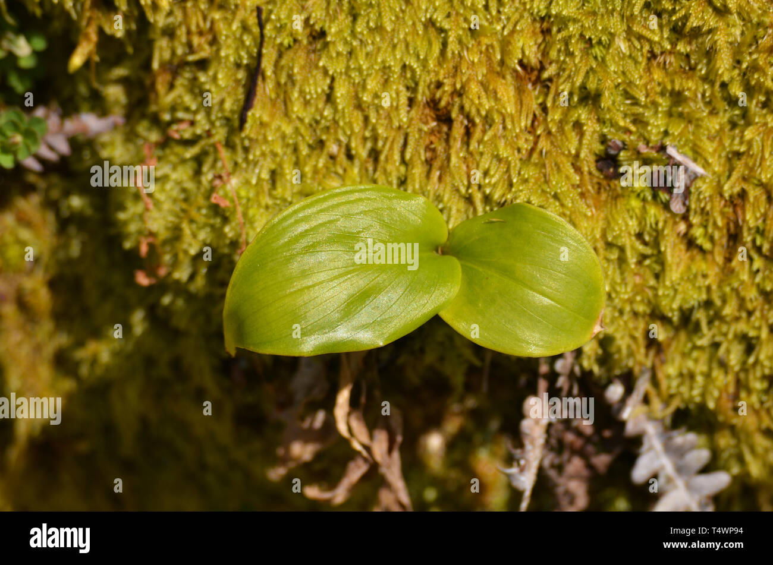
Between the small green plant sprig located at (411, 278) and the dark twig located at (254, 75), the lens is nearest to the small green plant sprig.
Between the smaller green leaf located at (525, 283) and the small fern located at (671, 459), the lens is nearest to the smaller green leaf.
The breadth of the large green leaf located at (330, 281) is about 32 millimetres.
The estimated width of the small fern located at (671, 459) is 19 millimetres.
The bigger of the two, the small green plant sprig located at (411, 278) or the dark twig located at (254, 75), is the small green plant sprig.
The maximum extent of the large green leaf located at (330, 281) is roughly 48 millimetres.
